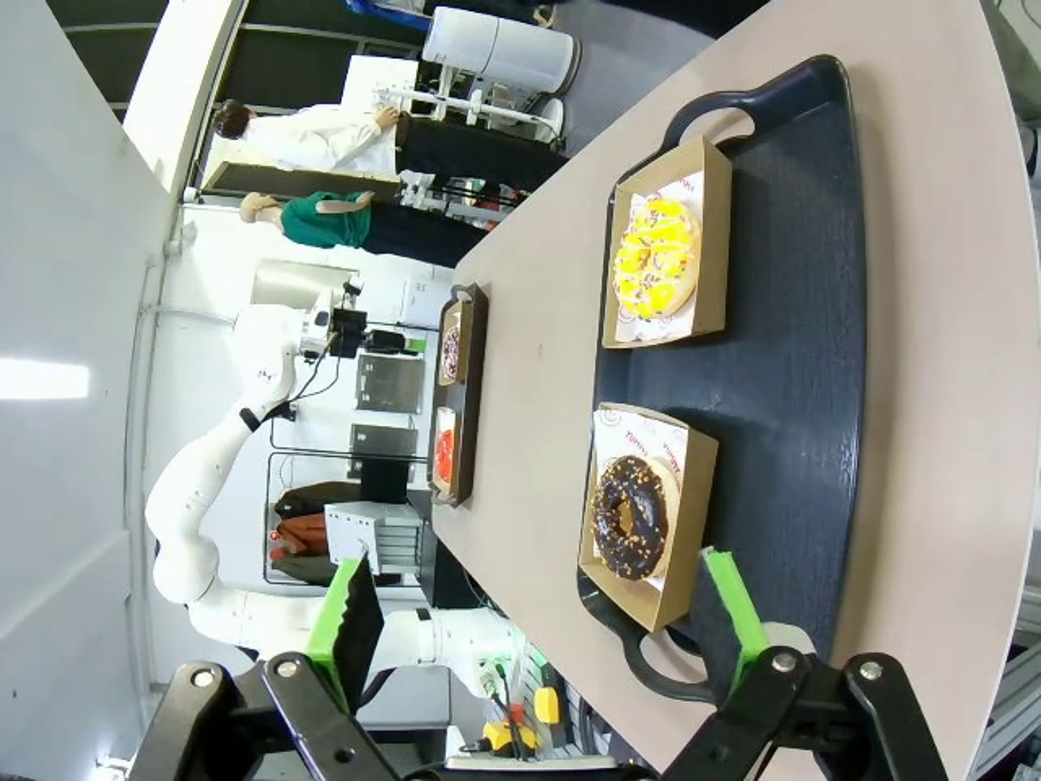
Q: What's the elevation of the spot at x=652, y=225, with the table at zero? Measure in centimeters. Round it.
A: approx. 4 centimeters
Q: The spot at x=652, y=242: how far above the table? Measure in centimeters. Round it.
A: approx. 4 centimeters
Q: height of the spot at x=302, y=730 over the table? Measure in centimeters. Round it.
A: approx. 26 centimeters
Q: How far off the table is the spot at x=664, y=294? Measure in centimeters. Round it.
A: approx. 4 centimeters
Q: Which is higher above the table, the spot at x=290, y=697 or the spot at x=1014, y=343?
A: the spot at x=290, y=697
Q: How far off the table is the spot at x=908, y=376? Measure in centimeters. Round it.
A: approx. 0 centimeters
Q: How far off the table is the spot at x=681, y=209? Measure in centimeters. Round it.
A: approx. 4 centimeters
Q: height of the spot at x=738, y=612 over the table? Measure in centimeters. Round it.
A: approx. 18 centimeters
